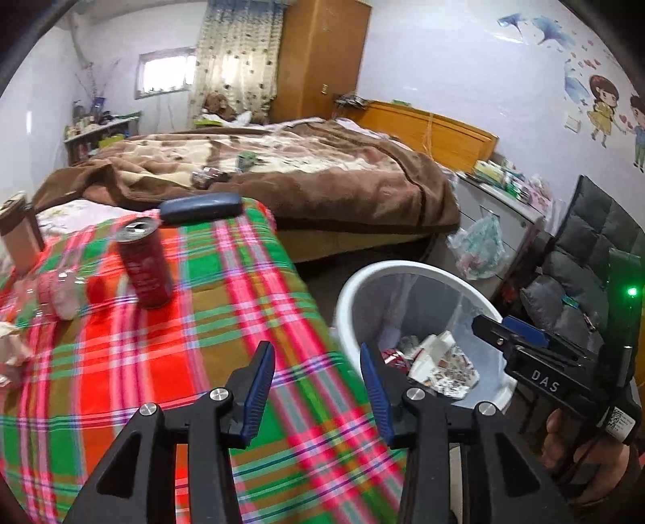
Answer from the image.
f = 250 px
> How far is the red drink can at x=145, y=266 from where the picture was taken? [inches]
7.3 inches
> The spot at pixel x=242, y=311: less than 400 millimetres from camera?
yes
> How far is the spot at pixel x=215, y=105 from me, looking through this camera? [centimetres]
180.4 centimetres
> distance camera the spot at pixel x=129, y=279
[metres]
0.189 metres
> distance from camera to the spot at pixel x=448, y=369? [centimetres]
28.5 centimetres
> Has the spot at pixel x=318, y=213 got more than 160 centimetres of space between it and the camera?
no
